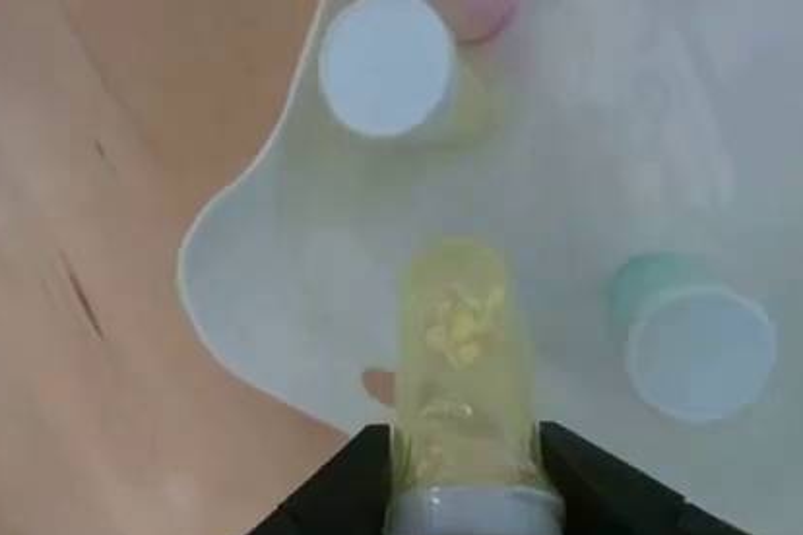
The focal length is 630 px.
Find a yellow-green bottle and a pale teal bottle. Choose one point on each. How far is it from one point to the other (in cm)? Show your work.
Yellow-green bottle: at (466, 369), depth ≈ 10.8 cm
Pale teal bottle: at (689, 349), depth ≈ 12.0 cm
Difference in the image plane ≈ 4.4 cm
Depth difference = 12.0 - 10.8 = 1.2 cm
Total distance = √(difference in the image plane² + depth difference²) = √(4.4² + 1.2²) = 4.6 cm
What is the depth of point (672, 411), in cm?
12.3
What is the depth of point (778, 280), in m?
0.170
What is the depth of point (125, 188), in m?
0.210
